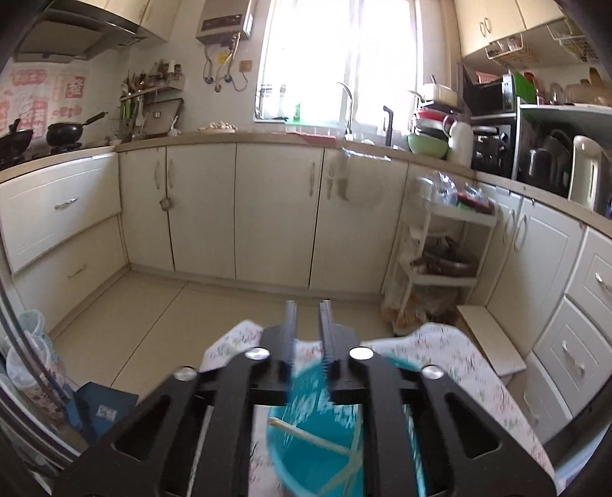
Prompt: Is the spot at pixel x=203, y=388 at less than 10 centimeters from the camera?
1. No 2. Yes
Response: 2

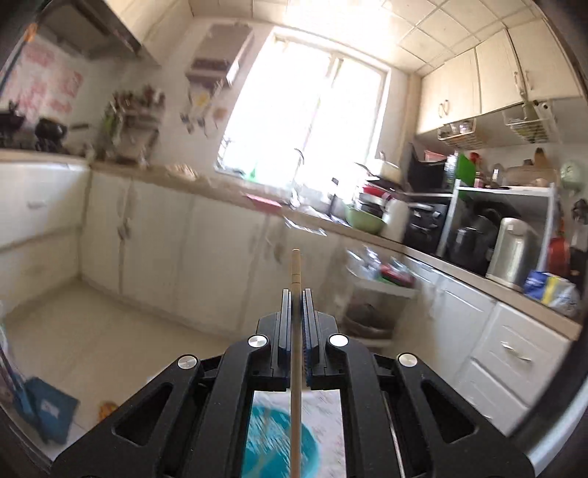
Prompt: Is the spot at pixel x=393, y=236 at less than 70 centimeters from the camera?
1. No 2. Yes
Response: 1

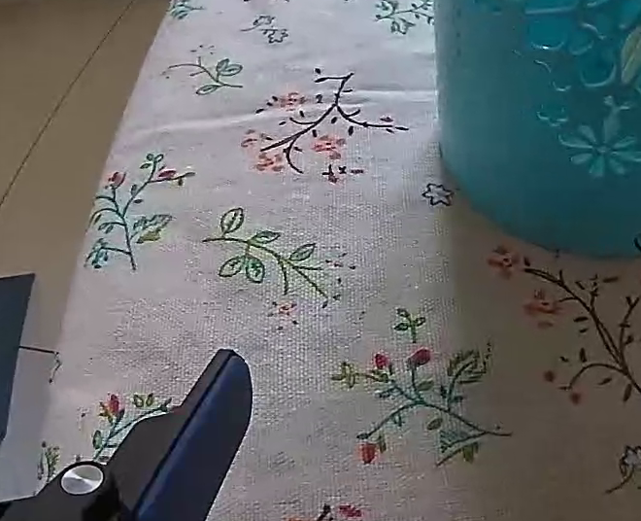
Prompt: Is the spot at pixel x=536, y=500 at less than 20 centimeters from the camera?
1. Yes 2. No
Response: 1

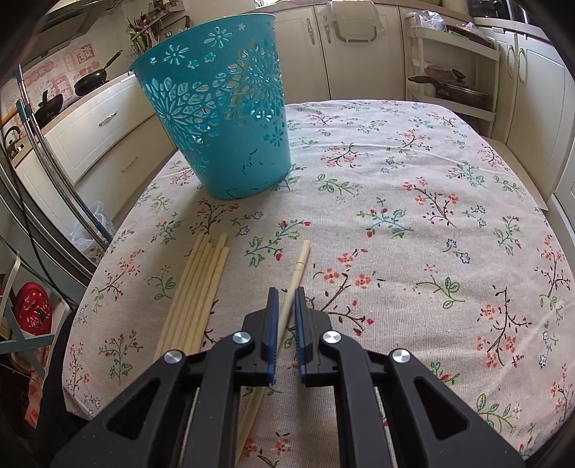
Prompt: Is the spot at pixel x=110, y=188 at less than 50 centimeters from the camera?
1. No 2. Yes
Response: 1

